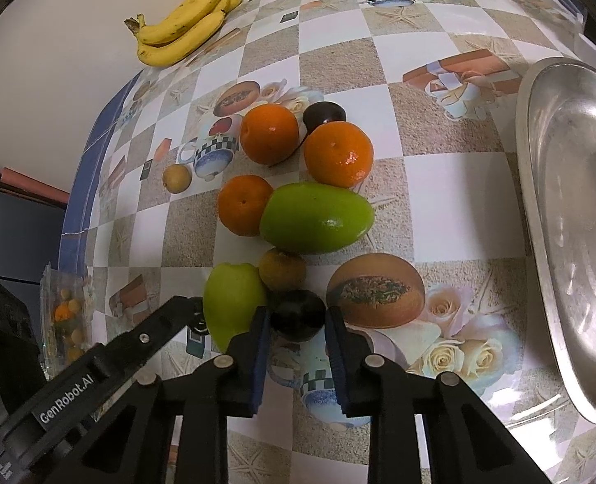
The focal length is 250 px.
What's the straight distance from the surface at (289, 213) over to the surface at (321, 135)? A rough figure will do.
4 cm.

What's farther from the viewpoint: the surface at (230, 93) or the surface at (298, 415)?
The surface at (230, 93).

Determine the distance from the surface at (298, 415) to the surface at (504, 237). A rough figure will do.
16 cm.

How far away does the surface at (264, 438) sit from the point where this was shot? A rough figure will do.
13 cm.

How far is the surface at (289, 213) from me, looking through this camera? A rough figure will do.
12 cm.

